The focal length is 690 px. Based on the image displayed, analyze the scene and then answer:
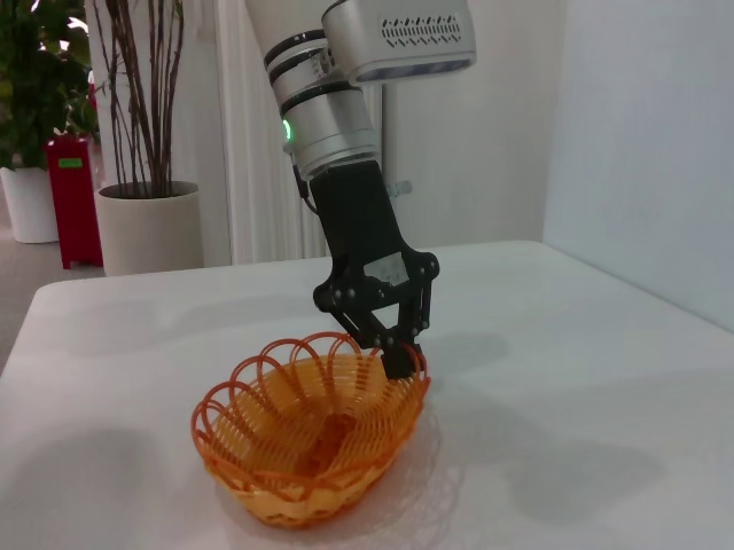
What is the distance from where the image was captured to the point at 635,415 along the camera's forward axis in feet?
1.549

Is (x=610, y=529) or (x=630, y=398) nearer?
(x=610, y=529)

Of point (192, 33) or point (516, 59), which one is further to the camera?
point (192, 33)

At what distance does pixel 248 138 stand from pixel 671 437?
4.576 feet

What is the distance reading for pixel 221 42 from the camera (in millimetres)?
1586

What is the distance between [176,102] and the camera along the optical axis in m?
2.357

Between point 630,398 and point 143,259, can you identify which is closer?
point 630,398

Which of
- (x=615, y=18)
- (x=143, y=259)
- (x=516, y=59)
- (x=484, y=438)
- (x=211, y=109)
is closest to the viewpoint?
(x=484, y=438)

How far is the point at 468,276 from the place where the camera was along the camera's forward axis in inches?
30.11

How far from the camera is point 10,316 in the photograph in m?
2.451

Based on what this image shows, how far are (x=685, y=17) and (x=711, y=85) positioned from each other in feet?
0.240

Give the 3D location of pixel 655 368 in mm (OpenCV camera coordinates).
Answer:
(218, 71, 543)

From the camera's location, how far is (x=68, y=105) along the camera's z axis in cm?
298.8

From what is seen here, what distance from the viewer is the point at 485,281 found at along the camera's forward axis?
747 millimetres

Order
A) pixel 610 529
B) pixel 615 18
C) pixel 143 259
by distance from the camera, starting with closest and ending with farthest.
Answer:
pixel 610 529, pixel 615 18, pixel 143 259

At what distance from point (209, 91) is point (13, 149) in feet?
5.637

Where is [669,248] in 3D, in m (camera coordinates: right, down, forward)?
(0.287, -0.028, 0.683)

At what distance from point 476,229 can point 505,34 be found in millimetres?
358

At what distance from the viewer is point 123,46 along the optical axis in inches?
84.38

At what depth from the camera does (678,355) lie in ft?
1.854

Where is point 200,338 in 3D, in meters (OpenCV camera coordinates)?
(-0.151, 0.054, 0.602)

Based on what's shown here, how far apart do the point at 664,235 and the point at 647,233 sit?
0.081ft

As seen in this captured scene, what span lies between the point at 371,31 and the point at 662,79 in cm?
43.6
